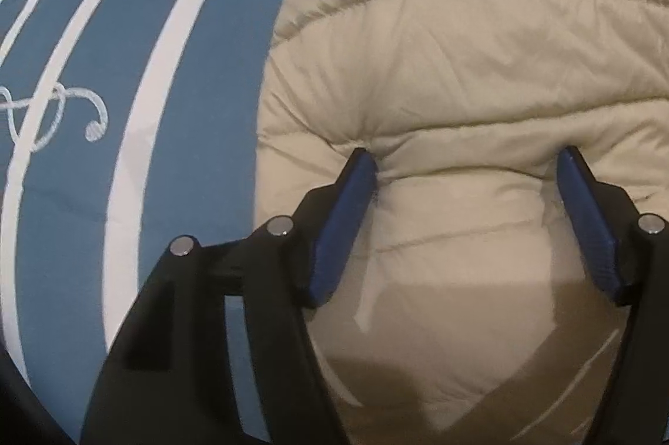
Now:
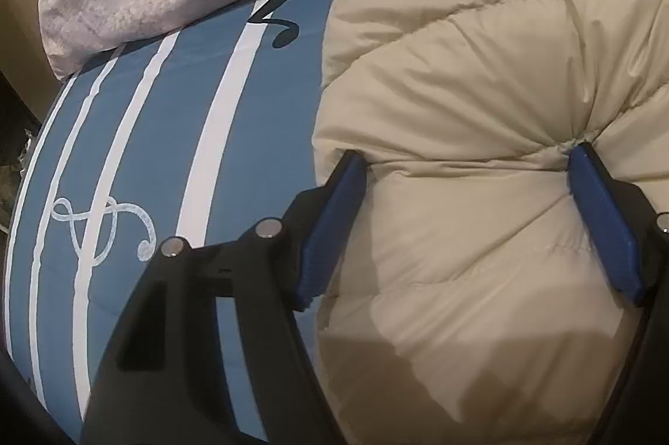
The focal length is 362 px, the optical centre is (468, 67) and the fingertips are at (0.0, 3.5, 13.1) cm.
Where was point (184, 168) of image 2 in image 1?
[142, 61]
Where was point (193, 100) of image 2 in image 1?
[153, 3]
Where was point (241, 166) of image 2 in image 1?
[201, 68]
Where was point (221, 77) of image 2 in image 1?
out of view
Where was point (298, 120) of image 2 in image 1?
[256, 37]
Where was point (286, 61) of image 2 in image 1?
out of view
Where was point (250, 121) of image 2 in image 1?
[211, 29]
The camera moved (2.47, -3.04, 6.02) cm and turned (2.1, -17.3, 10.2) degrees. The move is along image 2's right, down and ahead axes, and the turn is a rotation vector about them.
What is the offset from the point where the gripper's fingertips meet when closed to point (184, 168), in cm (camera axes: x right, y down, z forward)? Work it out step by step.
Same point in image 1: (142, 61)
Lens distortion: too large to triangulate
Estimated depth: about 18.2 cm
Right of the camera: about -19.2 cm
Down from the camera: about 6.9 cm
From the fingertips = (right, down, depth) - fingertips = (-19.2, 6.9, 18.2) - (0.0, 3.5, 13.1) = (-19.2, 3.4, 5.1) cm
Between the fingers? no
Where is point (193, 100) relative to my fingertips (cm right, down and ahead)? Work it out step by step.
Same point in image 1: (153, 3)
Lens distortion: too large to triangulate
Estimated depth: about 22.6 cm
Right of the camera: about -21.8 cm
Down from the camera: about 2.7 cm
From the fingertips = (right, down, depth) - fingertips = (-21.8, 2.7, 22.6) - (0.0, 3.5, 13.1) = (-21.8, -0.8, 9.5) cm
Between the fingers? no
